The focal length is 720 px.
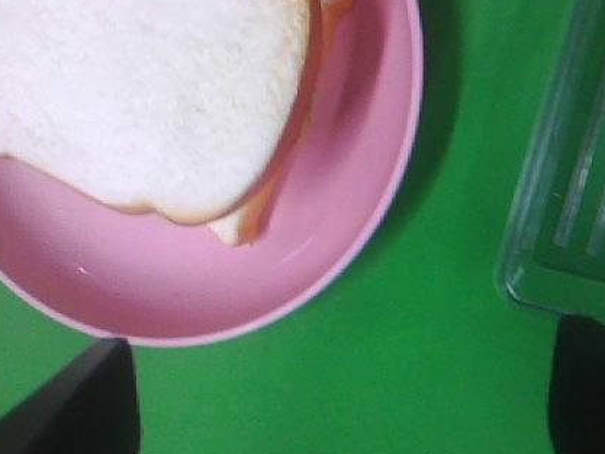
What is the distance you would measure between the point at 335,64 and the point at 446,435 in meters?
0.147

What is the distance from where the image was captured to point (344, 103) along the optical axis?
0.271 m

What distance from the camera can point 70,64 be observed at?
24.9 centimetres

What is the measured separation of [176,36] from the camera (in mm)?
239

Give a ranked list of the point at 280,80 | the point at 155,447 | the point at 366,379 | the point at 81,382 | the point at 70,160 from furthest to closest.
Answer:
the point at 155,447 → the point at 366,379 → the point at 70,160 → the point at 280,80 → the point at 81,382

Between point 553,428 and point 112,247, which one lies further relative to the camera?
point 112,247

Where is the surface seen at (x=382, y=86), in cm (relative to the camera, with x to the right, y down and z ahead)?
(2.9, -5.1, 25.9)

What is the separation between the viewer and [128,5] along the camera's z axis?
0.242 m

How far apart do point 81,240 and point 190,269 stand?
50 millimetres

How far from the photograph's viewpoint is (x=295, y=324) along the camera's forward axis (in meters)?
0.293

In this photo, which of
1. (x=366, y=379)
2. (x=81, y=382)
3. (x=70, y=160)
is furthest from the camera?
(x=366, y=379)

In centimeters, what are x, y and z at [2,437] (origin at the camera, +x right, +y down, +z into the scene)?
(-3.5, 2.5, 8.9)

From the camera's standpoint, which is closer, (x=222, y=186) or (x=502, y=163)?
(x=222, y=186)

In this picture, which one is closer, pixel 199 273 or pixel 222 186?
pixel 222 186

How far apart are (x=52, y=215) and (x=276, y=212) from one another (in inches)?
3.88

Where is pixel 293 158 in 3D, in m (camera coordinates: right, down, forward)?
(-0.003, -0.027, 0.281)

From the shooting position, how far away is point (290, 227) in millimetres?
283

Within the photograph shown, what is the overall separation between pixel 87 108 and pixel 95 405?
0.543ft

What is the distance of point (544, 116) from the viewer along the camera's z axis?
0.253 metres

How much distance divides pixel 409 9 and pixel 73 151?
4.86 inches

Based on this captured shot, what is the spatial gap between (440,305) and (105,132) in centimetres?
13.6

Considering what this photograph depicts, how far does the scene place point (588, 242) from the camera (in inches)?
9.94

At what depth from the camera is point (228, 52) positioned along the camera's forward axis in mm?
235
